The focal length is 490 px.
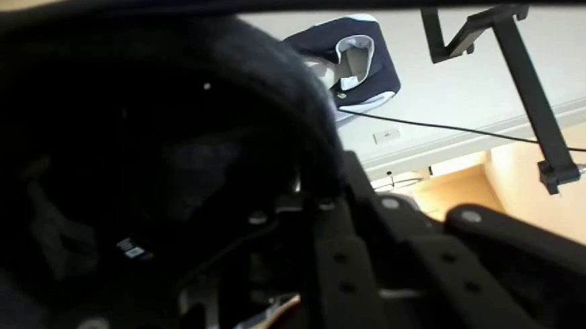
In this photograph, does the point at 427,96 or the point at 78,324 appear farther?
the point at 427,96

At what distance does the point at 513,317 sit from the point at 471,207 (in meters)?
0.049

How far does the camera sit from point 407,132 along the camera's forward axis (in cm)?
308.5

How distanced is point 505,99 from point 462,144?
348 mm

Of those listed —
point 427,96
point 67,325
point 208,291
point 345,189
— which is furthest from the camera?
point 427,96

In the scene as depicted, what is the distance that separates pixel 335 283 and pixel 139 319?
1.42 inches

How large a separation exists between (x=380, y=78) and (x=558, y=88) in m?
1.068

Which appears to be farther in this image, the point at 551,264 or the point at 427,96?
the point at 427,96

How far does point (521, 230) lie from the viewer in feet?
0.404

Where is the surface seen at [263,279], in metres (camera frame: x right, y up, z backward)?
(-0.008, -0.028, -0.124)

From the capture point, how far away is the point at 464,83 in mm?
2980

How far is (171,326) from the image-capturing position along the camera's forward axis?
8.8 cm

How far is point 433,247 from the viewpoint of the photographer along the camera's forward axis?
0.351ft

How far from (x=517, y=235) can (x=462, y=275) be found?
3.0 cm

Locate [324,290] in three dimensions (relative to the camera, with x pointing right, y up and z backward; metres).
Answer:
(0.006, -0.023, -0.091)

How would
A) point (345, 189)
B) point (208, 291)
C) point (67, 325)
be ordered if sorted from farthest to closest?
1. point (345, 189)
2. point (208, 291)
3. point (67, 325)

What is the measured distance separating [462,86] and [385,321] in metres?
3.096

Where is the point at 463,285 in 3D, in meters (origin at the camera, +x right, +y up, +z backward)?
(0.031, -0.022, -0.095)

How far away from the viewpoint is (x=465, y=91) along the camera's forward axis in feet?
9.795

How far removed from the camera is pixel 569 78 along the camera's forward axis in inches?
114.12

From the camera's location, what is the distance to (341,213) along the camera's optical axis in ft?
0.425

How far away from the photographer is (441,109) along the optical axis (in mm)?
3015

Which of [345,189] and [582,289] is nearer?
[582,289]
